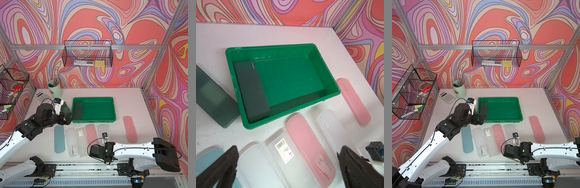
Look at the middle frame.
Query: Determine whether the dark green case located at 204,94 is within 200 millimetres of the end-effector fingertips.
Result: No.
